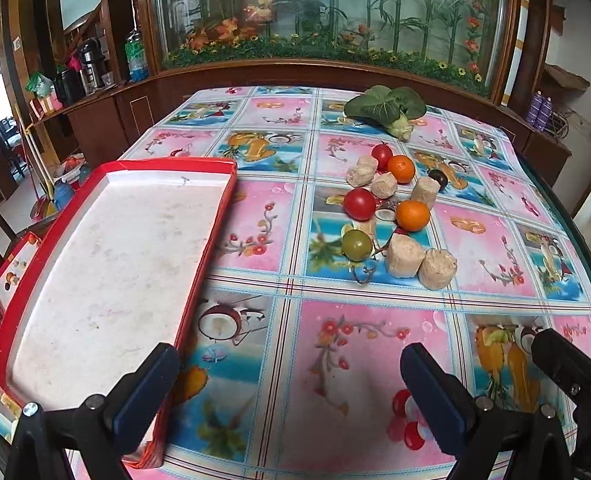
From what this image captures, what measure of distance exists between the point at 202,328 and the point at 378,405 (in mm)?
136

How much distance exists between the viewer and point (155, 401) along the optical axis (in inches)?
2.87

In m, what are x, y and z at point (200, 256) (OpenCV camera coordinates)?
(-0.083, 0.013, 0.223)

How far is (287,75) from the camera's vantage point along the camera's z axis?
1075mm

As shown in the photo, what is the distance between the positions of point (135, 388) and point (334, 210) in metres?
0.240

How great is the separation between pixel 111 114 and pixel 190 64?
484mm

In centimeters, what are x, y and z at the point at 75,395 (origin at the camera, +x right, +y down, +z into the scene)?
(-16.7, 11.2, 12.4)

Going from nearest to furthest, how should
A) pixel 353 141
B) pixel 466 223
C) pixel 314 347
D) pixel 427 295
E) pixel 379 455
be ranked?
pixel 379 455 < pixel 314 347 < pixel 427 295 < pixel 466 223 < pixel 353 141

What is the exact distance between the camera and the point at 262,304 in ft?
0.645

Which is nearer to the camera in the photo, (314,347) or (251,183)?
(314,347)

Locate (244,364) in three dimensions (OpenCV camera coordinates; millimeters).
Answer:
(-34, 83, 163)

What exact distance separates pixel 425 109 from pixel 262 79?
95.6 centimetres

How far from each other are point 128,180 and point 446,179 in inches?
16.09

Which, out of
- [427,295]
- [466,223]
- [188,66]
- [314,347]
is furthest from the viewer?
[188,66]

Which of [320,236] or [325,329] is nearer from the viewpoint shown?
[325,329]

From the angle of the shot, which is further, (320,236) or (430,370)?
(320,236)

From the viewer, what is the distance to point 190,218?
0.255 metres

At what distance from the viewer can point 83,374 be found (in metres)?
0.138

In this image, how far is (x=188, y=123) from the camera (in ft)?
1.414

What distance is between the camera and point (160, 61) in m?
1.043

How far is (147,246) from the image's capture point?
22.7cm

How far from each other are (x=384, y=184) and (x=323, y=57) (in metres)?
1.125

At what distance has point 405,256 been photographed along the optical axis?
0.651ft
